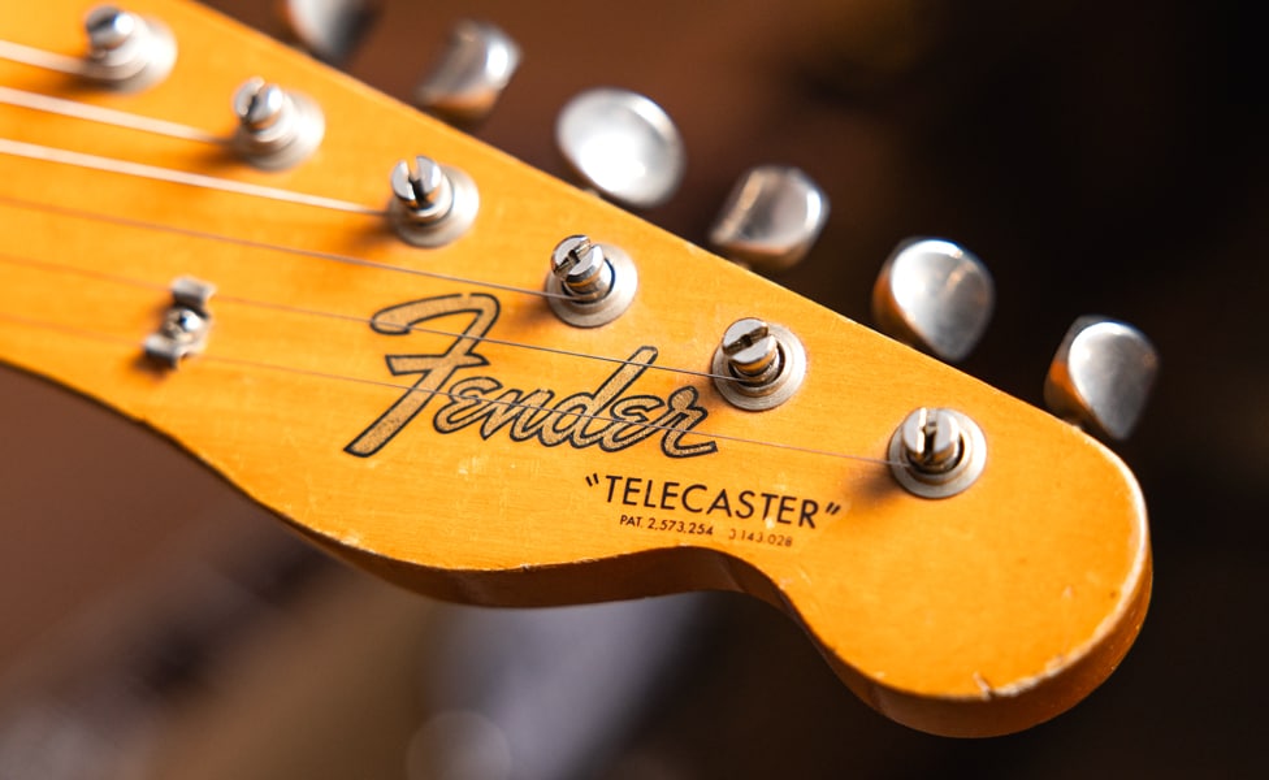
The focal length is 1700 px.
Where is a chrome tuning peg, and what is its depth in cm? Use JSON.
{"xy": [622, 146], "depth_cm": 23.1}
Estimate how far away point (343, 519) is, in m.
0.21
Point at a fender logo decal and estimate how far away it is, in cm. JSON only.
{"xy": [524, 407], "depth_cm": 21.4}
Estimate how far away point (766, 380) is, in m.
0.21
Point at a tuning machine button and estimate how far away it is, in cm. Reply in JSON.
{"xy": [934, 298], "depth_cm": 21.2}
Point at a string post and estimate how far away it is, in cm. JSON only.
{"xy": [938, 453], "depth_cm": 19.7}
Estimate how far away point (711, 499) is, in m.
0.20
